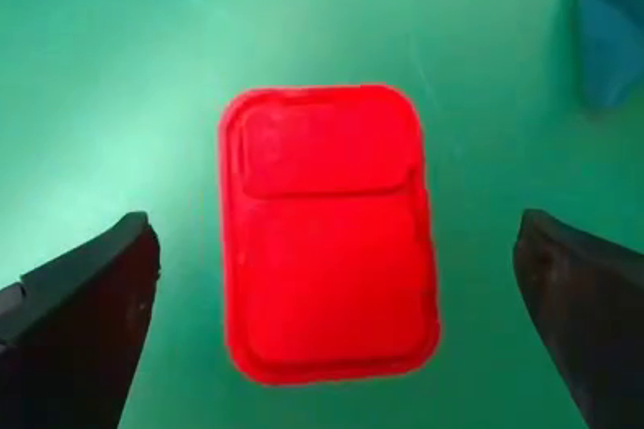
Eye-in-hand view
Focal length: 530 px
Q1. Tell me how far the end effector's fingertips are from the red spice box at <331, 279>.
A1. Estimated at 1.1 cm.

